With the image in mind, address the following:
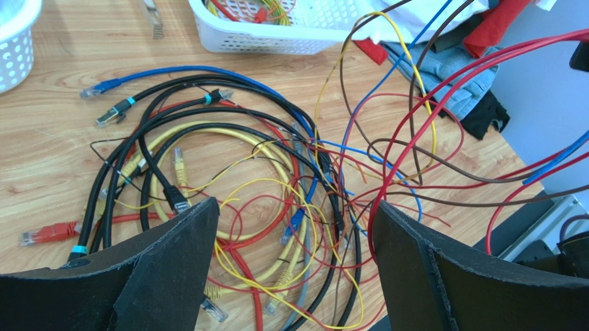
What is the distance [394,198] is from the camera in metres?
0.435

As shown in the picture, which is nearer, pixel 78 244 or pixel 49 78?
pixel 78 244

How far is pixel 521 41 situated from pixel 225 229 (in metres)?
0.673

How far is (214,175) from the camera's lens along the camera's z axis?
0.348 metres

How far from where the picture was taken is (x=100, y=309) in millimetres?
60

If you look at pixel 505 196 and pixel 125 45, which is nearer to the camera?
pixel 125 45

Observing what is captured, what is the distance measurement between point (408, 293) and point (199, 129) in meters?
0.306

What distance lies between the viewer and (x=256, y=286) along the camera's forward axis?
0.974 feet

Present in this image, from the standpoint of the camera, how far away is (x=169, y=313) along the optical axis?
0.303 feet

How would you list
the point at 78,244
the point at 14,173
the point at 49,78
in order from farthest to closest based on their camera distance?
the point at 49,78
the point at 14,173
the point at 78,244

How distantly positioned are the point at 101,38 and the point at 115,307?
41.7 cm

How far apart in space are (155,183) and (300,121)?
0.202 metres

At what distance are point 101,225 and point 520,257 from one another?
21.59 inches

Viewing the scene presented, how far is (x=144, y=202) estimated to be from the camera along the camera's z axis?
0.295 meters

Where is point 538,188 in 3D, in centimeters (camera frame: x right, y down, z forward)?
(47.2, 4.4, 59.6)

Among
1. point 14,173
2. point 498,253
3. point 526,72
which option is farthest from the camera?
point 526,72

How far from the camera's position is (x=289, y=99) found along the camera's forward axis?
1.482ft

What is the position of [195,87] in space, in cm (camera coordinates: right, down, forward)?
(-12.6, -9.9, 39.8)

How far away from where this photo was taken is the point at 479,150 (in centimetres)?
57.9

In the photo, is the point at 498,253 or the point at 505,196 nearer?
the point at 498,253

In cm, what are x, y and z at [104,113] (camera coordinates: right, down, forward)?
(-20.3, -5.5, 33.4)

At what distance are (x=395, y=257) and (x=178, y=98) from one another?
34.1cm

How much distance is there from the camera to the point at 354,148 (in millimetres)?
454
